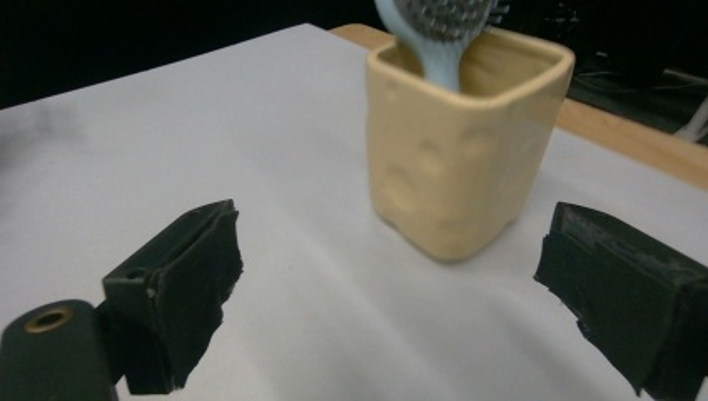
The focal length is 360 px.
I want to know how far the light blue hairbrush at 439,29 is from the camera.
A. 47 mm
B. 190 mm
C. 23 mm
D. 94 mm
B
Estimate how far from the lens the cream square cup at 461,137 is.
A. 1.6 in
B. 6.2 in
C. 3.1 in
B
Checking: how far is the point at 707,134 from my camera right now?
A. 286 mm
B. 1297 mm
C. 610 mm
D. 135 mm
B
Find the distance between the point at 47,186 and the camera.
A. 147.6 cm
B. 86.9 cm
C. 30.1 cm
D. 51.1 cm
C
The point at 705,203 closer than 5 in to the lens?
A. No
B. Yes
A
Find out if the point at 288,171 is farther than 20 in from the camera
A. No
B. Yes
A
